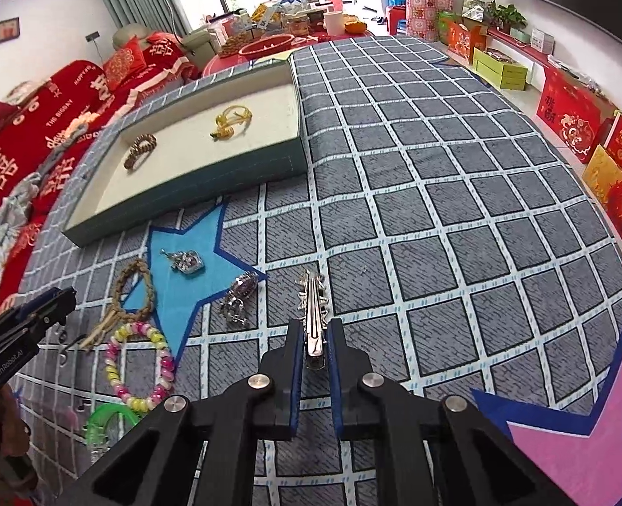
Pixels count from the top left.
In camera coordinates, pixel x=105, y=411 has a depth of 5.0 inches.
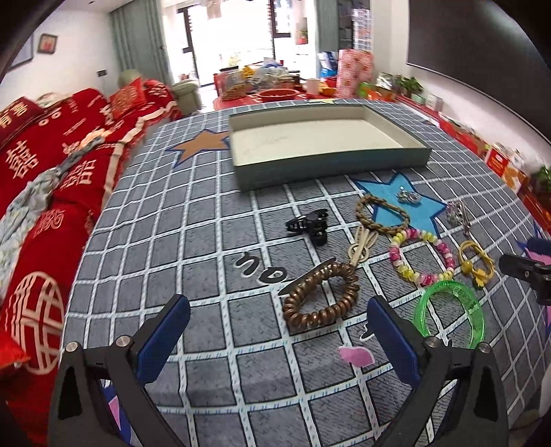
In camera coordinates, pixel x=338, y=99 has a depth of 20.1 inches.
